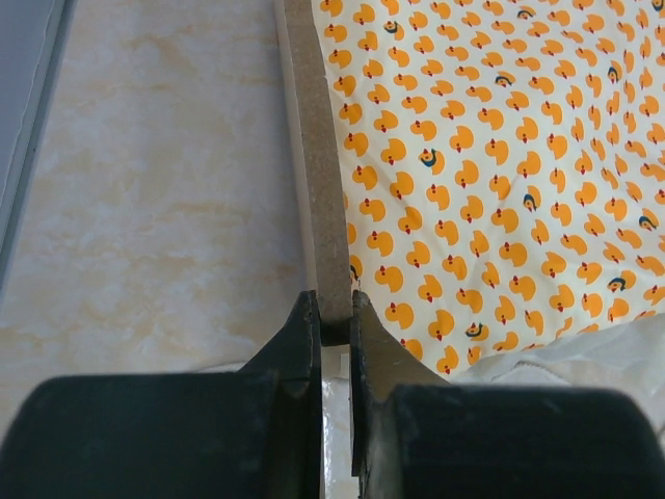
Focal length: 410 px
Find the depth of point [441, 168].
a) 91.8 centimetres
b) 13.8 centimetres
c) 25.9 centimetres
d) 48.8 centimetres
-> c)
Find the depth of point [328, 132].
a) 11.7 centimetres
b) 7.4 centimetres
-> a)
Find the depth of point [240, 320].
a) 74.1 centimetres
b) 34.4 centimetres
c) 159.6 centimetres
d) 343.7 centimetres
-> b)
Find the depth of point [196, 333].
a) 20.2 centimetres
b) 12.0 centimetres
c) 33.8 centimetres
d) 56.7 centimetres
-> c)
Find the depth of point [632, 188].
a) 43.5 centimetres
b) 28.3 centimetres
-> b)
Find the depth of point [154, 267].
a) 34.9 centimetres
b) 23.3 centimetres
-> a)
